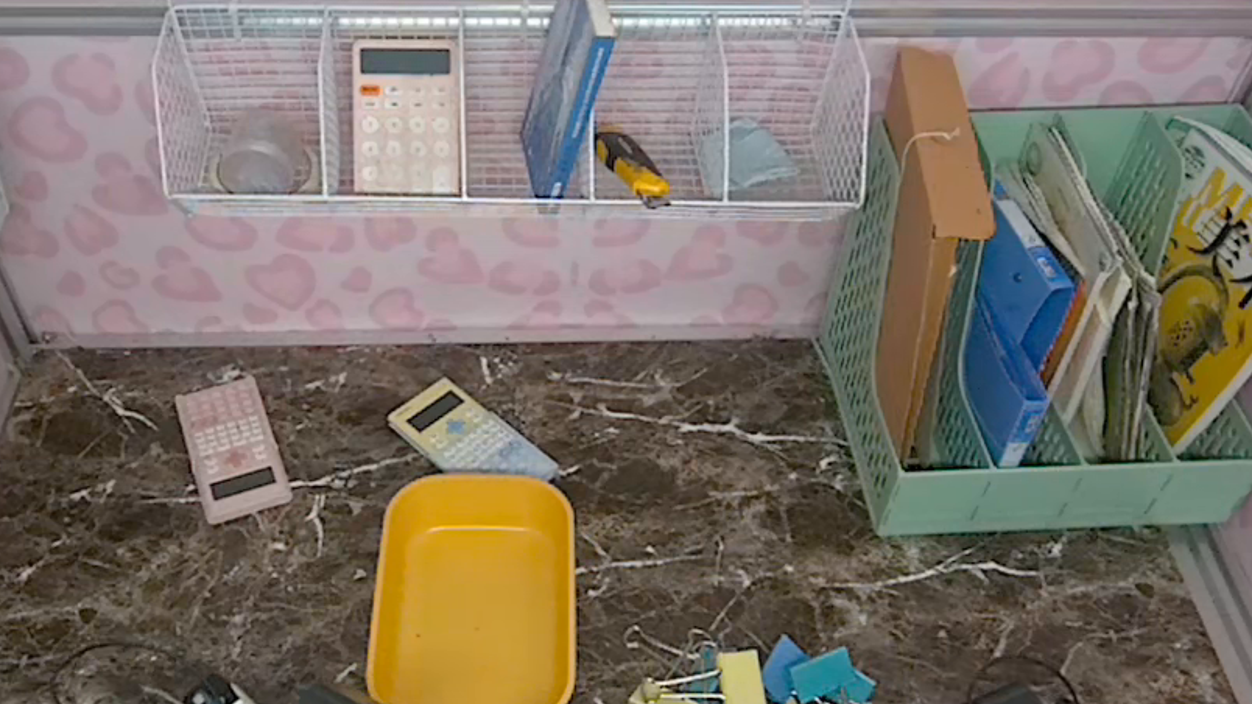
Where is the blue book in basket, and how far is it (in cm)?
(570, 78), 88.9 cm
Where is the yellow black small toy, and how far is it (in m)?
(617, 150), 0.980 m
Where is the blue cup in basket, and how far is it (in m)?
(742, 156), 1.034 m
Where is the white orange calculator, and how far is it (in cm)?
(405, 126), 96.3 cm
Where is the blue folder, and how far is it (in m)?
(1022, 298), 0.984 m
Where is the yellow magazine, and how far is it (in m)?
(1248, 248), 0.992 m
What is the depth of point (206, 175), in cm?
99.3
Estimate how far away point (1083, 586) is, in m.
1.04
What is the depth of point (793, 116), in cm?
103.7
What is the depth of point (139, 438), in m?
1.16
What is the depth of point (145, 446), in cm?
114.8
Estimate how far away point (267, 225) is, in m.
1.17
